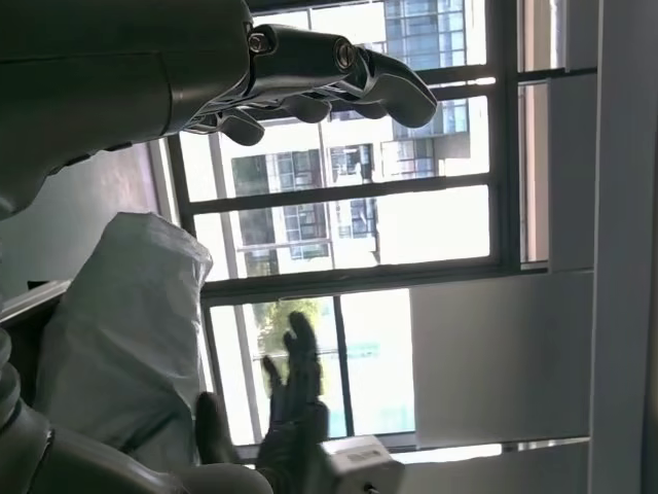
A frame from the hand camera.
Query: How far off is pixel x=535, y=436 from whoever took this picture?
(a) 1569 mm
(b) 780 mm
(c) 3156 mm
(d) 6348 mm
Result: c
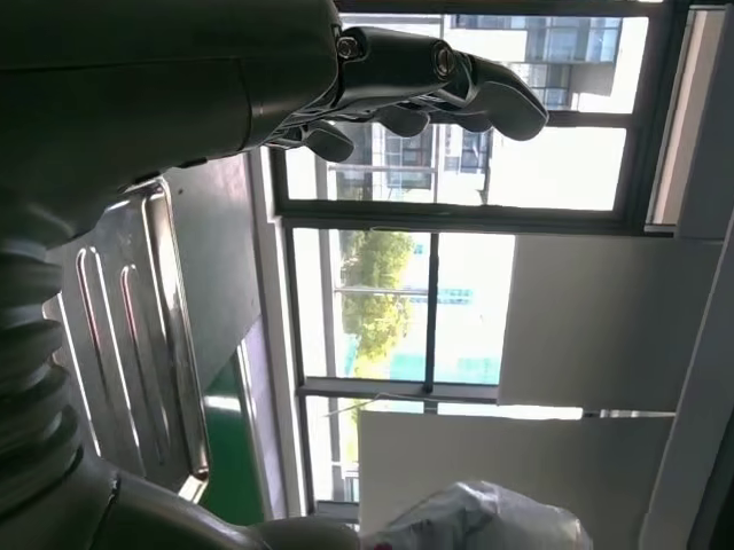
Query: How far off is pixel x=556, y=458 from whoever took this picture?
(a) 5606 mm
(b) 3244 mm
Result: b
